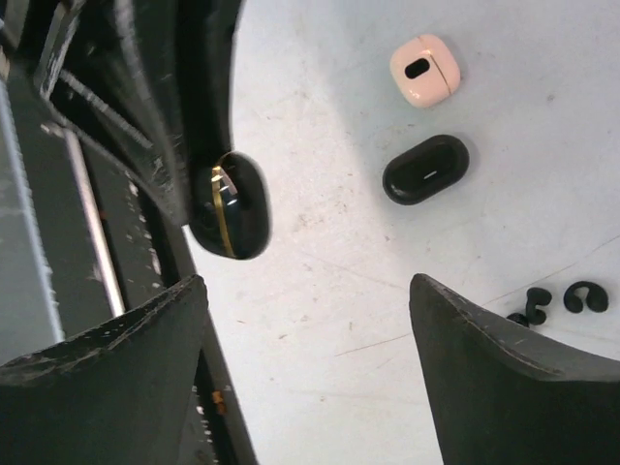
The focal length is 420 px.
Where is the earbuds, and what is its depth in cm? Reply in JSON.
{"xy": [591, 299], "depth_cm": 28.3}
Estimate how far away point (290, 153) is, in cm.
36.2
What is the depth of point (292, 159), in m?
0.36
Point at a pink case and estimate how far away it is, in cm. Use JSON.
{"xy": [424, 71], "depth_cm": 31.5}
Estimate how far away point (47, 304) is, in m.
0.41
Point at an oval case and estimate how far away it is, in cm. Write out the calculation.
Position in the image: (426, 170)
Edges: (385, 192), (465, 147)
Apparent size = sqrt((465 - 385)**2 + (192 - 147)**2) = 92 px
Real size ~ 6.7 cm
Distance from the camera = focal length * real size / apparent size = 420 * 6.7 / 92 = 30.6 cm
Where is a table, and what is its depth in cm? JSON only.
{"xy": [573, 145], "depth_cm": 30.4}
